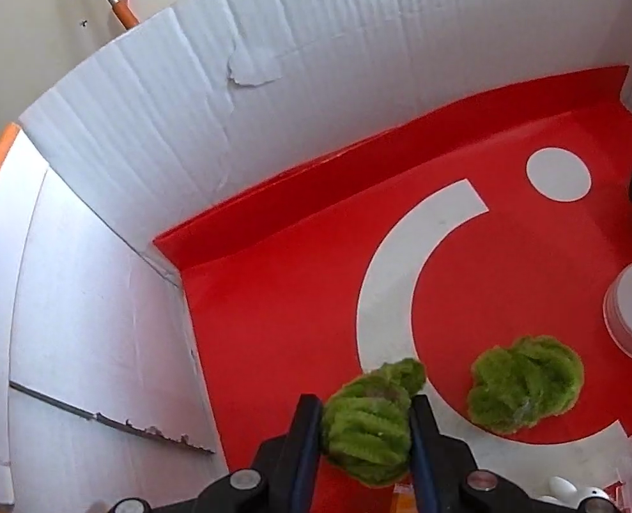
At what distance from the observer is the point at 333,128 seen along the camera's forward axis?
5.82 inches

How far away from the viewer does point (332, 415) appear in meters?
0.098

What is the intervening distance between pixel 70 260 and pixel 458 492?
0.409 feet

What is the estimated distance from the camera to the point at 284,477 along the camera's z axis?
0.248 feet

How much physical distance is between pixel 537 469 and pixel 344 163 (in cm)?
13.5

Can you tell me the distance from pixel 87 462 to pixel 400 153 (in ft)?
0.516

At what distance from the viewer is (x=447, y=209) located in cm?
15.7

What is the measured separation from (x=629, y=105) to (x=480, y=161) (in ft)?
0.360

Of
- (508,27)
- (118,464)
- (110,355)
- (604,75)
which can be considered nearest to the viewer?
(118,464)

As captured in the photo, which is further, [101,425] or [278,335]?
[278,335]

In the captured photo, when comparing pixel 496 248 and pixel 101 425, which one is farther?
pixel 496 248

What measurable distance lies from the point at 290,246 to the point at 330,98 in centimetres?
6.4

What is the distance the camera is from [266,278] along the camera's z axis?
162 millimetres

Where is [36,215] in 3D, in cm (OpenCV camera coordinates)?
(-8.5, -1.5, 9.6)

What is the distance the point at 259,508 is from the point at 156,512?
0.024m

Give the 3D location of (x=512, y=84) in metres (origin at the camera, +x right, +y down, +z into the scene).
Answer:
(0.085, -0.081, 0.149)

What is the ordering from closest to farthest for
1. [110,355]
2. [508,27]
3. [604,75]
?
[110,355] < [508,27] < [604,75]

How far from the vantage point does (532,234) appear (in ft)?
0.463

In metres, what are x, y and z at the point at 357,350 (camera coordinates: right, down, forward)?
(0.015, 0.033, 0.137)

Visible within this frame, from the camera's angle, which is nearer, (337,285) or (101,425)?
(101,425)

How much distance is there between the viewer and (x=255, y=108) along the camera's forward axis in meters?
0.133

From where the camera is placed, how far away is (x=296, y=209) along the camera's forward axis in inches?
6.56

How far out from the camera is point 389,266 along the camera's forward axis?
15.1 cm
